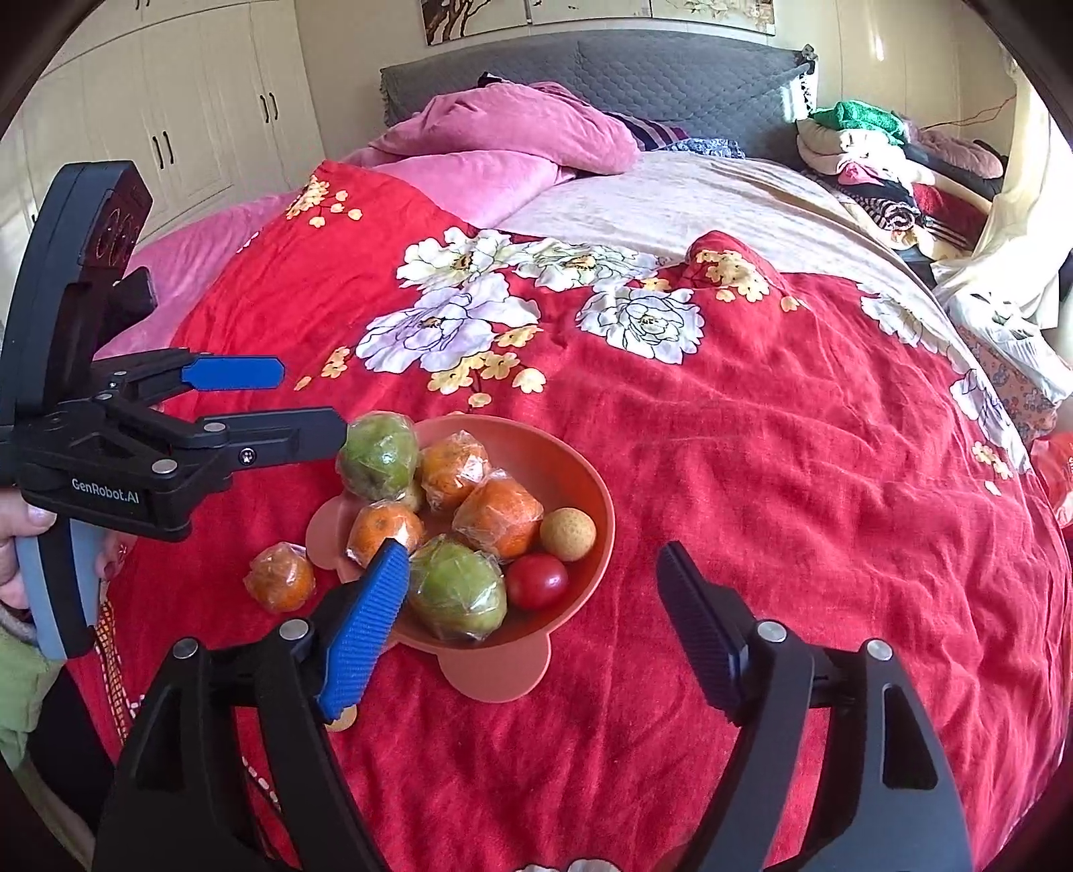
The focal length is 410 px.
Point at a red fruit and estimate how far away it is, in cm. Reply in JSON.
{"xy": [536, 580], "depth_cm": 17.2}
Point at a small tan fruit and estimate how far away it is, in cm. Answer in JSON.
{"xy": [567, 532], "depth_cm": 18.2}
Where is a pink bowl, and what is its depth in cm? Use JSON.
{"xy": [591, 496], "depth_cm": 20.0}
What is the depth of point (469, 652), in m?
0.156
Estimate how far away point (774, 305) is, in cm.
30.6
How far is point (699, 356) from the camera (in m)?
0.285
